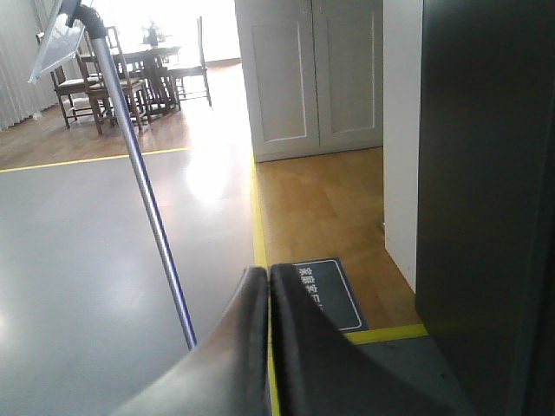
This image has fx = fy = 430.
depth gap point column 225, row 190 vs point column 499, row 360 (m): 1.748
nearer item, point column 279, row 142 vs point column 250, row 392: point column 250, row 392
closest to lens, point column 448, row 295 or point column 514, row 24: point column 514, row 24
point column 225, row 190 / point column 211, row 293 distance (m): 1.046
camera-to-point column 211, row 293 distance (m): 1.710
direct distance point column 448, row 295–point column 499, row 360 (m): 0.239
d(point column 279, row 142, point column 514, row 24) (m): 2.309
